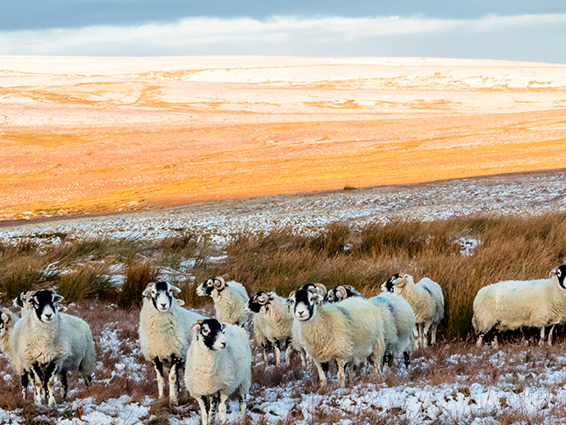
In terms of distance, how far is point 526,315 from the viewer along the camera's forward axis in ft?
42.3

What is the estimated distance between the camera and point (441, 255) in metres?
19.2

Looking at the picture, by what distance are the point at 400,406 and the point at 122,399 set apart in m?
2.91

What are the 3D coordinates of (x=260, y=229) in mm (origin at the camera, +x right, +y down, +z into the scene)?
(-677, 473, 25422)

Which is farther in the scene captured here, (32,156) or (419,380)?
(32,156)

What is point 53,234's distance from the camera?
2752 cm

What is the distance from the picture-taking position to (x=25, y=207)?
1779 inches

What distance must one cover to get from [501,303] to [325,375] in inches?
135

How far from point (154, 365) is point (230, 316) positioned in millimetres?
2956

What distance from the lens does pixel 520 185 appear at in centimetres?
3372

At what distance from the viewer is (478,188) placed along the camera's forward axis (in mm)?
34191

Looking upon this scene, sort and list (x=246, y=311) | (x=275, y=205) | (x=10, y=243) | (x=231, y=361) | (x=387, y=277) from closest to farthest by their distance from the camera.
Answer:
(x=231, y=361) < (x=246, y=311) < (x=387, y=277) < (x=10, y=243) < (x=275, y=205)

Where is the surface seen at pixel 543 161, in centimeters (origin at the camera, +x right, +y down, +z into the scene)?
(1202, -243, 4651)

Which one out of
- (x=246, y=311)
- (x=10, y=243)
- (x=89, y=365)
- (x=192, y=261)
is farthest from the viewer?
(x=10, y=243)

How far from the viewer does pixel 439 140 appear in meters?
71.6

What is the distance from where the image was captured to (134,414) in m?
9.12

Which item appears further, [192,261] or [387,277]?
[192,261]

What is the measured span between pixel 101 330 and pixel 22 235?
574 inches

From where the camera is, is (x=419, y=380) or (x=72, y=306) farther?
(x=72, y=306)

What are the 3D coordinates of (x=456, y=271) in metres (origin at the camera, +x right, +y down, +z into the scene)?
(2.88, 1.02, 16.46)

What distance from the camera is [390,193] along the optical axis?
3422 centimetres

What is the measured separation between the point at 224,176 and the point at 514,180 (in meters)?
22.7

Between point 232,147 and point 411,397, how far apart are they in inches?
2827
